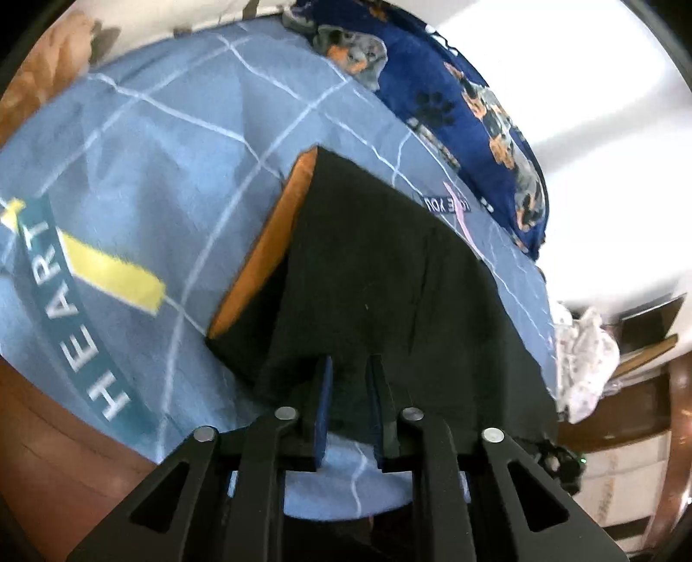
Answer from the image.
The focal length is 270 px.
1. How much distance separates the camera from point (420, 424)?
6.8 centimetres
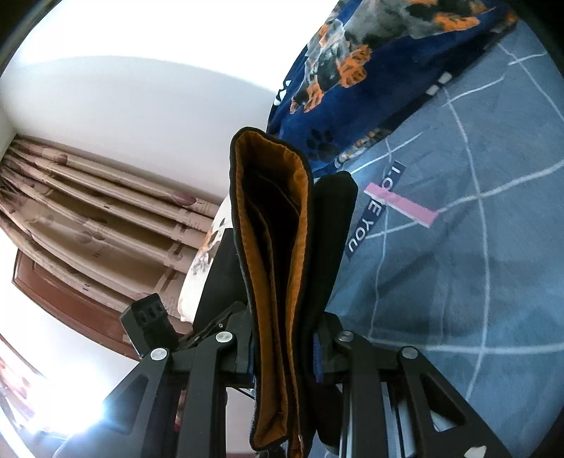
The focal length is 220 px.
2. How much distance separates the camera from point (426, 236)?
17.3 centimetres
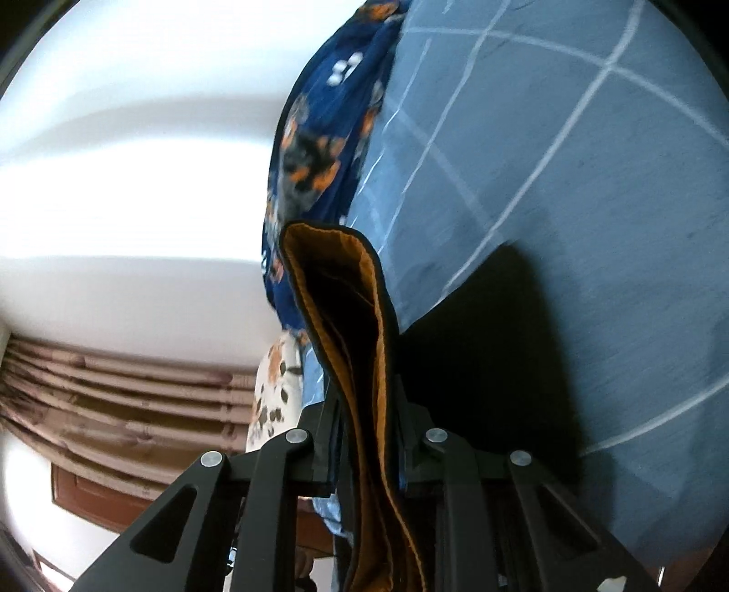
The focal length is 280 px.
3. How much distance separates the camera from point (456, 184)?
17.5 centimetres
